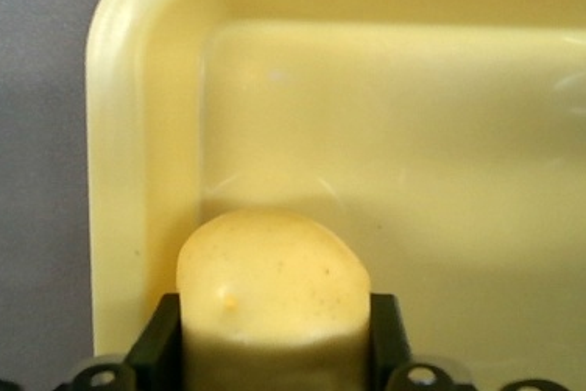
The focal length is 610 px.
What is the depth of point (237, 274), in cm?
14.0
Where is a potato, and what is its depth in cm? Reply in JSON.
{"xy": [271, 315], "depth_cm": 13.4}
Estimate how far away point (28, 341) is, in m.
0.196
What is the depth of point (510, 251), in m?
0.195
